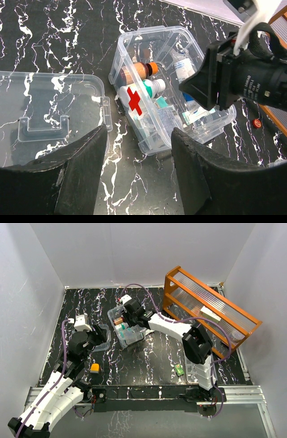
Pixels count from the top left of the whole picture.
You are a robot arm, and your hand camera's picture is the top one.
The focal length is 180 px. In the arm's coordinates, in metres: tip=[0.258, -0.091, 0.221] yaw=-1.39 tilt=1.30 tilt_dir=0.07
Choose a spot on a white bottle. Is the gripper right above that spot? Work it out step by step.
White bottle: at (150, 86)
Going straight down, the gripper lands at: (100, 159)
Offset right in the picture ≈ 0.083 m
Offset up in the picture ≈ 0.148 m
Picture right, in the arm's axes = (cos(yaw), sin(yaw)) = (cos(-1.39), sin(-1.39)) = (0.180, -0.984)
Picture up, in the arm's axes = (-sin(yaw), cos(yaw)) = (0.984, 0.180)
Move = offset right * picture right + offset up * picture up = 0.083 * (0.180, -0.984) + 0.148 * (0.984, 0.180) = (0.161, -0.055) m
Goal = tip + move = (0.258, -0.091) + (0.161, -0.055) = (0.419, -0.146) m
Distance to move = sqrt(0.161^2 + (-0.055)^2) = 0.170 m
Lined up (within 0.02 m)? 0.170 >= 0.02, so no
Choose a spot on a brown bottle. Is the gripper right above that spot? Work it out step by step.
Brown bottle: at (134, 71)
Going straight down, the gripper lands at: (100, 159)
Offset right in the picture ≈ 0.023 m
Offset up in the picture ≈ 0.122 m
Picture right, in the arm's axes = (cos(yaw), sin(yaw)) = (cos(-1.39), sin(-1.39)) = (0.180, -0.984)
Picture up, in the arm's axes = (-sin(yaw), cos(yaw)) = (0.984, 0.180)
Move = offset right * picture right + offset up * picture up = 0.023 * (0.180, -0.984) + 0.122 * (0.984, 0.180) = (0.124, -0.001) m
Goal = tip + move = (0.258, -0.091) + (0.124, -0.001) = (0.382, -0.092) m
Distance to move = sqrt(0.124^2 + (-0.001)^2) = 0.124 m
Lined up (within 0.02 m)? 0.124 >= 0.02, so no
